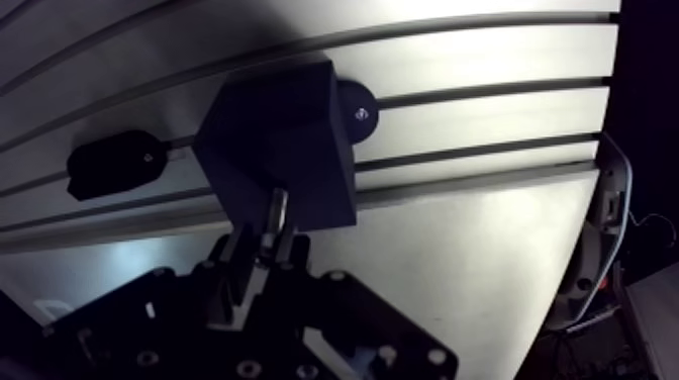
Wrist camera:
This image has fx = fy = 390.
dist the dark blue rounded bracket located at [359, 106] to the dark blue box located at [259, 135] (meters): 0.074
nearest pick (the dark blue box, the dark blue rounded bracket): dark blue box
